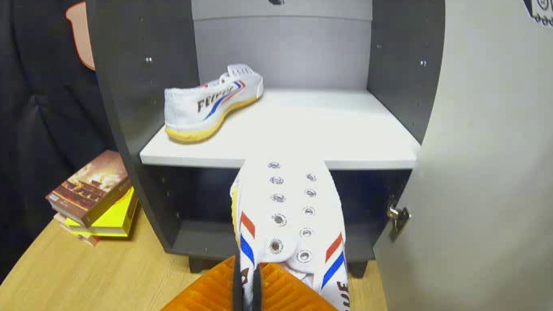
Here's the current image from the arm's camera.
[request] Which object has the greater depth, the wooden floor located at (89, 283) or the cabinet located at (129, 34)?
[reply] I'd go with the wooden floor.
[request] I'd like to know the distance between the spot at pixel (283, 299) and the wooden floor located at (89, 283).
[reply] About 51.8 cm.
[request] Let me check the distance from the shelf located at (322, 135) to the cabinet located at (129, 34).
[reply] Approximately 27.1 cm.
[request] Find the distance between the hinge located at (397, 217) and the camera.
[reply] I'd say 30.9 cm.
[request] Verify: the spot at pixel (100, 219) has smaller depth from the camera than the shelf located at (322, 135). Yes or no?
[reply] no
